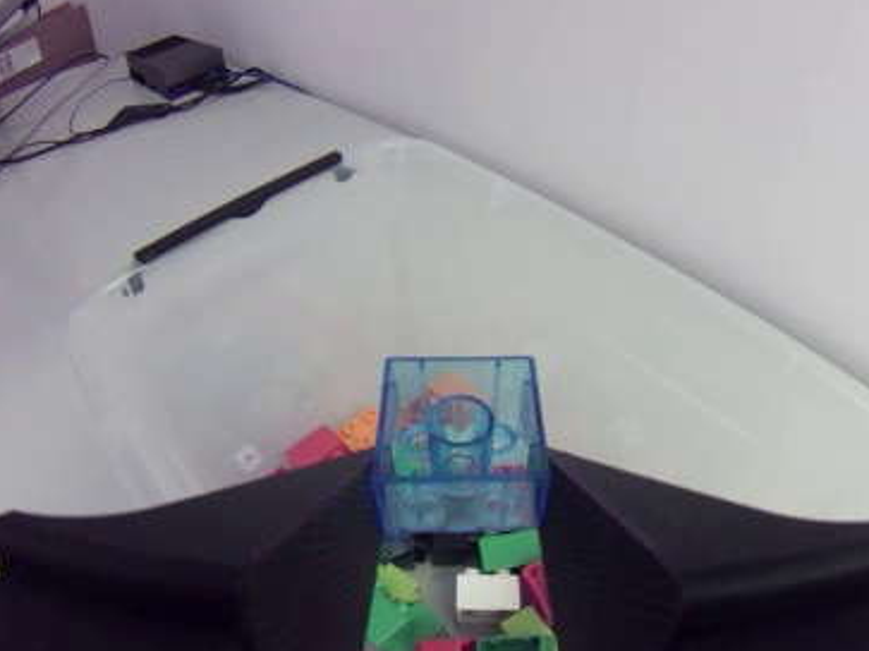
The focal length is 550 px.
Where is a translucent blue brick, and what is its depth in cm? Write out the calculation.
Location: (460, 446)
Edge pixels: (376, 451), (546, 448)
Span in the image = sqrt((546 - 376)**2 + (451 - 448)**2) = 170 px
Physical span ~ 3.2 cm
Distance = focal length * physical span / span in the image = 550 * 3.2 / 170 = 10.4 cm
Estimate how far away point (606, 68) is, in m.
0.433
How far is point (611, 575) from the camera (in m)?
0.060
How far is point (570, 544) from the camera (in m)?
0.080
